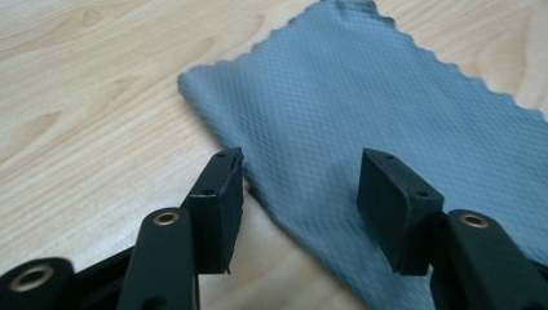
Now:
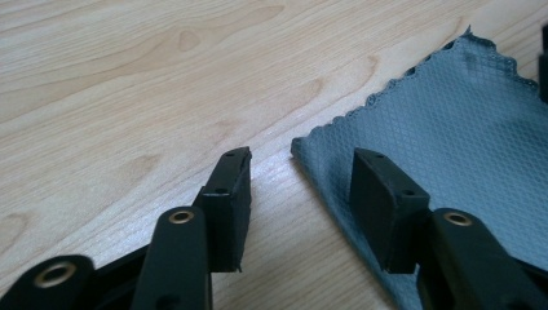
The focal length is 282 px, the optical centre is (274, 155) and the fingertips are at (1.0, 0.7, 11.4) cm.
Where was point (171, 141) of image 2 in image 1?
[71, 100]
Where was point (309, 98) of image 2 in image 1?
[200, 53]
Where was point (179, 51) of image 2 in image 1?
[82, 26]
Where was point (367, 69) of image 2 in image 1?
[254, 25]
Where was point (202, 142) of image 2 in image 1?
[101, 98]
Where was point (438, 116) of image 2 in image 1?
[318, 56]
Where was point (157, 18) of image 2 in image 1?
[62, 1]
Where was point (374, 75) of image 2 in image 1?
[260, 30]
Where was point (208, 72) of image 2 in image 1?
[110, 42]
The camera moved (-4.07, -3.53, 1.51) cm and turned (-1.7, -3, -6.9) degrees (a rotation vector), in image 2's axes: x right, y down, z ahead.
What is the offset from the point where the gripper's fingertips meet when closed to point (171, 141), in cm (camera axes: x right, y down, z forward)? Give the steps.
Same point in image 1: (71, 100)
Lens distortion: small
Corrected for the turn = (71, 100) rotated by (1.7, 3, 6.9) degrees = (99, 71)
Parallax in x = 99 - 171 = -72 px
Pixels from centre = 99 - 274 = -175 px
Depth = (focal length · move right - pixels from centre · move ahead) / parallax = (282 · (-4.07) - (-175) · 1.51) / (-72) = (-1147.74 - (-264.25)) / (-72) = -883.49 / (-72) = 12.3 cm
Right of the camera = (x - centre x) · depth / focal length = (171 - 274) · 12.3 / 282 = -4.5 cm
Down from the camera = (y - centre y) · depth / focal length = (141 - 155) · 12.3 / 282 = -0.6 cm
From the fingertips = (right, down, depth) - fingertips = (-4.5, -0.6, 12.3) - (1.0, 0.7, 11.4) = (-5.5, -1.3, 0.9) cm
Would the fingertips close on that exact spot? no
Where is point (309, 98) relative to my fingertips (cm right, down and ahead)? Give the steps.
Same point in image 1: (200, 53)
Lens distortion: small
Corrected for the turn = (200, 53) rotated by (1.7, 3, 6.9) degrees = (228, 37)
Parallax in x = 228 - 309 = -81 px
Pixels from centre = 228 - 274 = -46 px
Depth = (focal length · move right - pixels from centre · move ahead) / parallax = (282 · (-4.07) - (-46) · 1.51) / (-81) = (-1147.74 - (-69.46)) / (-81) = -1078.28 / (-81) = 13.3 cm
Right of the camera = (x - centre x) · depth / focal length = (309 - 274) · 13.3 / 282 = 1.7 cm
Down from the camera = (y - centre y) · depth / focal length = (98 - 155) · 13.3 / 282 = -2.7 cm
From the fingertips = (right, down, depth) - fingertips = (1.7, -2.7, 13.3) - (1.0, 0.7, 11.4) = (0.7, -3.4, 1.9) cm
Would the fingertips close on that exact spot? no
